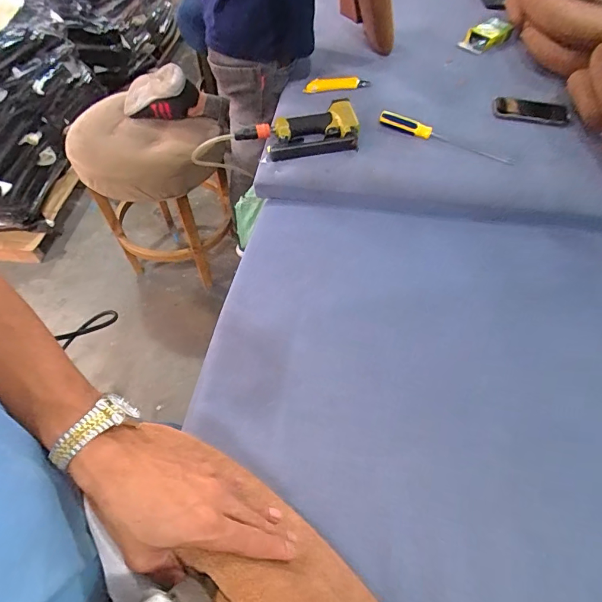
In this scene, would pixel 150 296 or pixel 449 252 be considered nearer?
pixel 449 252

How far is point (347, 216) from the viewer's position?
751 mm

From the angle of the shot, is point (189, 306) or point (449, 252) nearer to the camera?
point (449, 252)

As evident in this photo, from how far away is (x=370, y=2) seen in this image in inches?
40.37

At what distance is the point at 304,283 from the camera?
0.689 m

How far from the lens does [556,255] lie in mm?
683

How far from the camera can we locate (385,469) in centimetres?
49.6

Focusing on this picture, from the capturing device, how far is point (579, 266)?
2.188 feet

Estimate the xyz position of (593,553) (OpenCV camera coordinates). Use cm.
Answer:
(32.8, 28.2, 43.2)

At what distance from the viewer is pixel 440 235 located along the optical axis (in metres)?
0.697

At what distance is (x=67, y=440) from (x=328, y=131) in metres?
0.743

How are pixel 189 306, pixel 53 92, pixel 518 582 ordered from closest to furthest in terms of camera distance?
1. pixel 518 582
2. pixel 189 306
3. pixel 53 92

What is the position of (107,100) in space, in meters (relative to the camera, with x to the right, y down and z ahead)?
(-0.613, -0.636, 1.258)

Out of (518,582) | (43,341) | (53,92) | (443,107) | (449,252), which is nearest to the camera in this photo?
(43,341)

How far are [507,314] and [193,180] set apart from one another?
0.912 metres

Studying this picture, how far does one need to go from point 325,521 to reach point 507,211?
0.614m

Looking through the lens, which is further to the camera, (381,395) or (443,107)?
(443,107)

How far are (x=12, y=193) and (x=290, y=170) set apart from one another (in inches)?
52.12

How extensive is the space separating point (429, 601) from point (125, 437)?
372 mm

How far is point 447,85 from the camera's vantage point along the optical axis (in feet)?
3.027

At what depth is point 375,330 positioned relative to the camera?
60.9cm

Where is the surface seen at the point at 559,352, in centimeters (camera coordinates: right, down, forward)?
(38.4, 7.7, 57.5)

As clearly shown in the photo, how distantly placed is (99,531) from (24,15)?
82.47 inches
